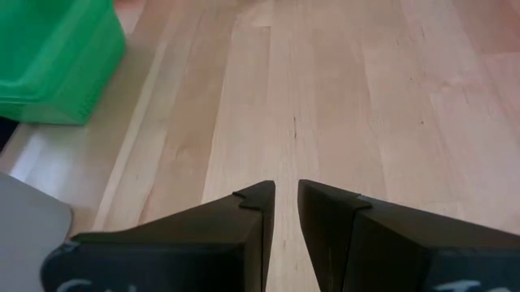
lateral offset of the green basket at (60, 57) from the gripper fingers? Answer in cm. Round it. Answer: 20 centimetres to the left
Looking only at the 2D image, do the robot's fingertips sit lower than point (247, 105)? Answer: yes
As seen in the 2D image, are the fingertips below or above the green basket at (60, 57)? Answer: below
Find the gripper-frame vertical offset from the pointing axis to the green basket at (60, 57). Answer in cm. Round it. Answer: 5 centimetres up
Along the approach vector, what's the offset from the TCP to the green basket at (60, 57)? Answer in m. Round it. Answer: approximately 0.16 metres
